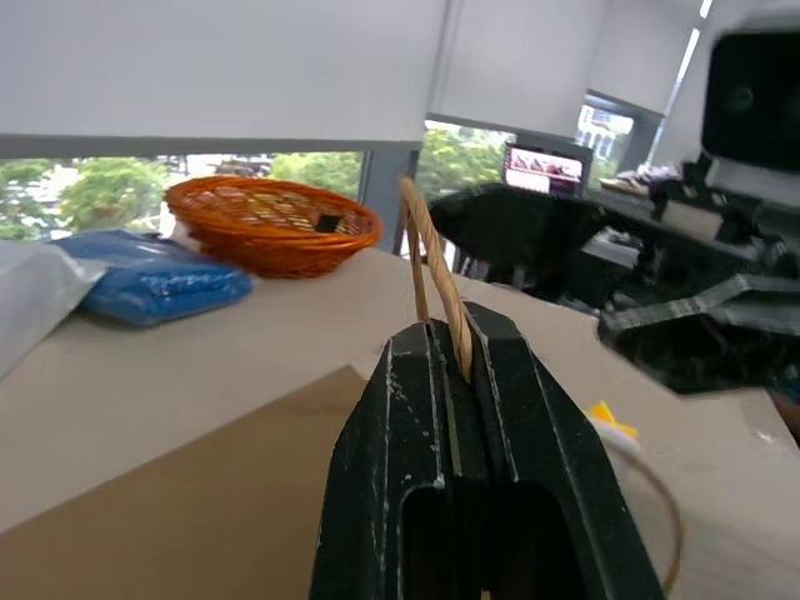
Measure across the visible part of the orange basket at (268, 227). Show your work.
Physical span: about 23.1 cm
Edge pixels: (180, 219), (378, 239)
Span in the image = sqrt((378 - 180)^2 + (239 - 219)^2) = 199 px
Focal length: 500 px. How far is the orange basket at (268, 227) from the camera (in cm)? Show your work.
Depth = focal length * physical span / span in the image = 500 * 23.1 / 199 = 58.0 cm
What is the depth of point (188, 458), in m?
0.308
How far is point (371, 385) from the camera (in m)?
0.071
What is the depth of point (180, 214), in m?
0.553
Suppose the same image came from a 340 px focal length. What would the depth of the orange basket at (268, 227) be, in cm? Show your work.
Depth = focal length * physical span / span in the image = 340 * 23.1 / 199 = 39.5 cm
